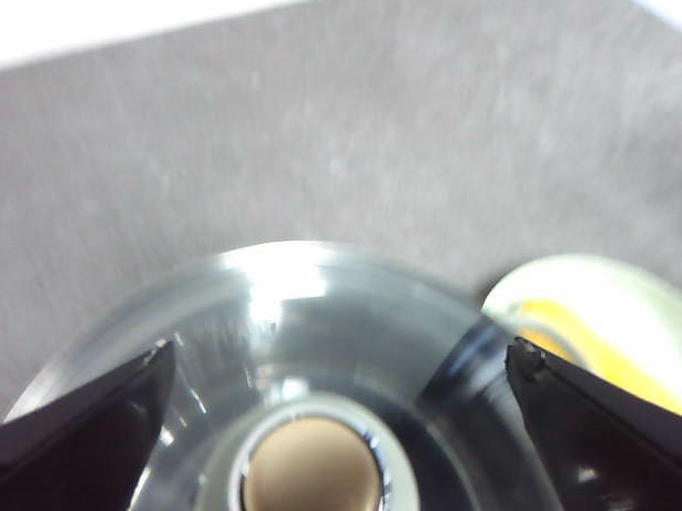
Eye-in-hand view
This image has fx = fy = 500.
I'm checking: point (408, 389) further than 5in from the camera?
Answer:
Yes
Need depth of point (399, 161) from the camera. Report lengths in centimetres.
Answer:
50.2cm
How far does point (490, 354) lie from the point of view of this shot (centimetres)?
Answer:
24.4cm
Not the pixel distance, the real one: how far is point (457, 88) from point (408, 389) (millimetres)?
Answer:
420mm
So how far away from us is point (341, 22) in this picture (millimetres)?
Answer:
643mm
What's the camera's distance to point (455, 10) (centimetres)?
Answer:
68.5cm
